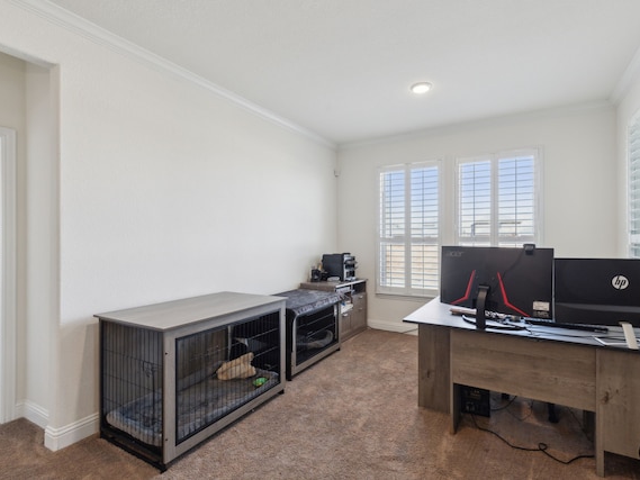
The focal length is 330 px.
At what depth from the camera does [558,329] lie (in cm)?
193

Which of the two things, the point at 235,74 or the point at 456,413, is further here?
the point at 235,74

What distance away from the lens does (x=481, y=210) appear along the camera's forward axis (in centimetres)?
383

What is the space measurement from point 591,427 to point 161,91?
376 centimetres

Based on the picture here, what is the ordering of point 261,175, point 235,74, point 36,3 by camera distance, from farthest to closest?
1. point 261,175
2. point 235,74
3. point 36,3

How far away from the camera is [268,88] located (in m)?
3.05

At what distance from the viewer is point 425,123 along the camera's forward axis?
390cm

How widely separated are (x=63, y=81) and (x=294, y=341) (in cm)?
246

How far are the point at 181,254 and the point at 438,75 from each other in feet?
8.55

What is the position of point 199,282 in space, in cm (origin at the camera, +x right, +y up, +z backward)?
(-104, -37, -292)

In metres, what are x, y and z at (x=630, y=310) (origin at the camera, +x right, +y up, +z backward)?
(1.59, -0.36, -1.63)

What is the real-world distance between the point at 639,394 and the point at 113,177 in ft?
10.9

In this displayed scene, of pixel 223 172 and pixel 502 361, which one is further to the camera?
pixel 223 172

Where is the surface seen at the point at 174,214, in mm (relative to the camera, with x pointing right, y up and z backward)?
(-1164, 209, -2732)

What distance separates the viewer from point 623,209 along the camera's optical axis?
2997mm

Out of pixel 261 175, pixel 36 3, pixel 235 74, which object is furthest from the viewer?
pixel 261 175

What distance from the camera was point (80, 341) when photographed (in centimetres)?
217

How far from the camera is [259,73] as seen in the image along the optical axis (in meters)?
2.78

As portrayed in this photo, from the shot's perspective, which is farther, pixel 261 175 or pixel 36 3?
pixel 261 175

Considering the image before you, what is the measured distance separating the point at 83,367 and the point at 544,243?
4.26 metres

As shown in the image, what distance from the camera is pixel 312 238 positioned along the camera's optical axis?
437 cm

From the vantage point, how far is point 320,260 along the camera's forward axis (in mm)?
4501

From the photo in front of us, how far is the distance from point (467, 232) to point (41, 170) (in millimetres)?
3965
